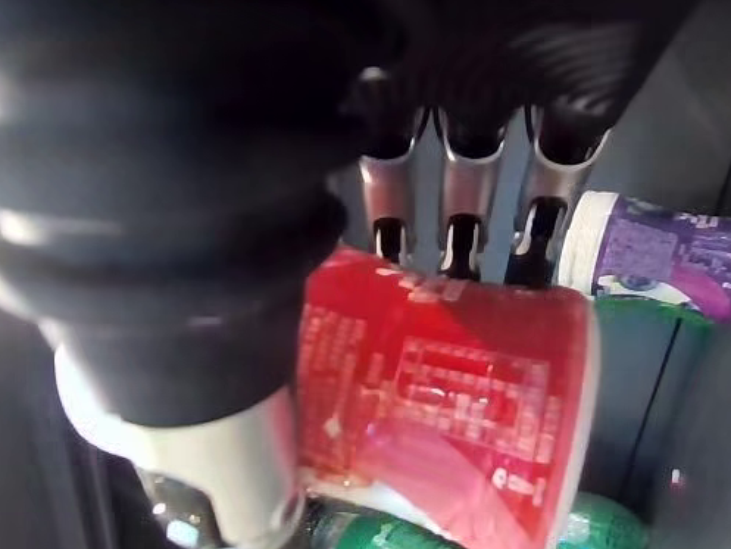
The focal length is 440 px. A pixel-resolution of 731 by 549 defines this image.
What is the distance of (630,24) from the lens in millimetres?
62

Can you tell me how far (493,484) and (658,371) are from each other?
0.28 m

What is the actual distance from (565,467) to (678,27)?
7.2 cm

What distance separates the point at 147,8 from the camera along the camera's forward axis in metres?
0.04

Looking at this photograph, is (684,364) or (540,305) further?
(684,364)

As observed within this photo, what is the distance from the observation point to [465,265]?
134 mm

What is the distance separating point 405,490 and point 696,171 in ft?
1.03

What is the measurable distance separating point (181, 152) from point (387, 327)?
58 mm

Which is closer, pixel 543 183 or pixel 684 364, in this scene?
pixel 543 183

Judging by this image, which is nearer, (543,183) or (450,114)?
(450,114)

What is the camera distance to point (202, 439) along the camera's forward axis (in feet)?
0.21

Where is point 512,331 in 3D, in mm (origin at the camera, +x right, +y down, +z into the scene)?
(30, 11, 88)

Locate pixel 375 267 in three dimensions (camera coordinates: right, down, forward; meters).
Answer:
(0.003, -0.002, 0.105)

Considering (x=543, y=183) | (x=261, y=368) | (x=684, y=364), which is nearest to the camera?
(x=261, y=368)

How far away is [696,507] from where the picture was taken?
0.570ft

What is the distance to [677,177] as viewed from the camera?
11.63 inches

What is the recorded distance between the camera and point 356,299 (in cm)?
9.8

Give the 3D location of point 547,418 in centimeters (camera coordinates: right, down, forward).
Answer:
(3.4, 2.7, 7.9)

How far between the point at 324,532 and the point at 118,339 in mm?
262

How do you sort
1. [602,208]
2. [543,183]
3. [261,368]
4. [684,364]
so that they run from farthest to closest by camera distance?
[684,364] → [602,208] → [543,183] → [261,368]

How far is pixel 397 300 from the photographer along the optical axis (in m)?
0.10

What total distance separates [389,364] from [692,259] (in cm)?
18.4

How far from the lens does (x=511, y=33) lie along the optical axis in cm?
6.2
